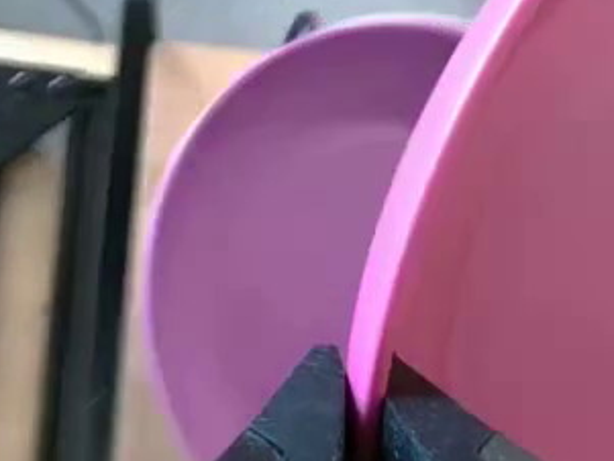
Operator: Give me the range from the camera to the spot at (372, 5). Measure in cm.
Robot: 141.4 cm.
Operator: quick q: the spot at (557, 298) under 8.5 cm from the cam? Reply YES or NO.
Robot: NO
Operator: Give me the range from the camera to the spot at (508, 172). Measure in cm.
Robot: I'd estimate 11.5 cm.
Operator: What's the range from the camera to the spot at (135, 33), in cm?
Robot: Looks like 22.3 cm.
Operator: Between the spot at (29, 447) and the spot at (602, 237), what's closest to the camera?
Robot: The spot at (602, 237) is nearer.
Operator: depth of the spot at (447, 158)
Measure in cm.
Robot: It's 8.6 cm away.
